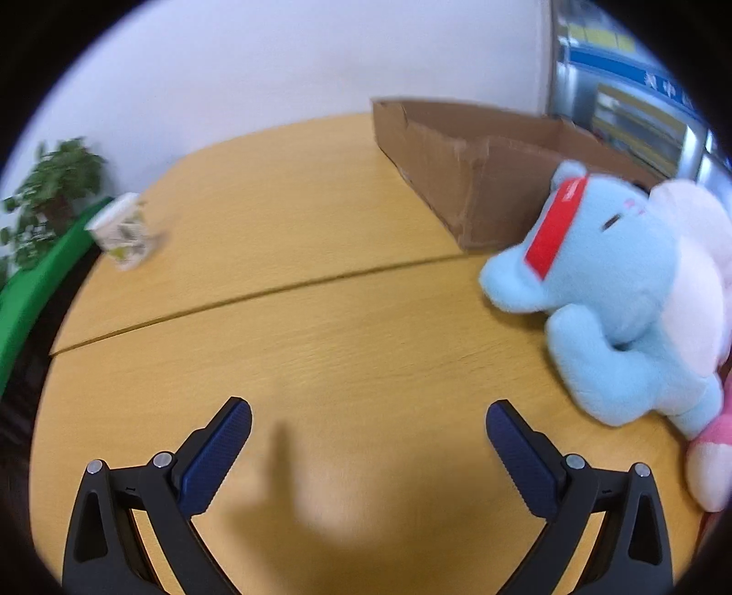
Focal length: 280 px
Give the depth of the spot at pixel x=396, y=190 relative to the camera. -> Close to 12.4 inches.
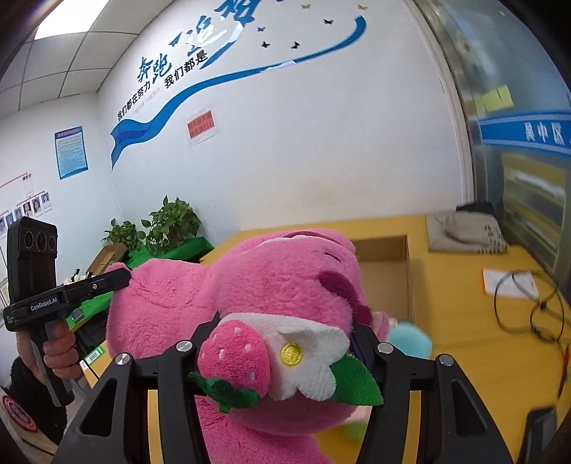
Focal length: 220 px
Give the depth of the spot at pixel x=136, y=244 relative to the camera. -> Close to 74.0 inches.
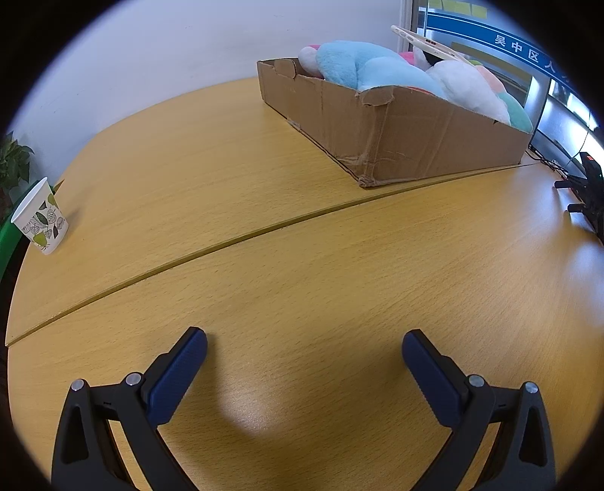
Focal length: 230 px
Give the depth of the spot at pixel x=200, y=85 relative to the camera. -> Close to 23.2 inches.
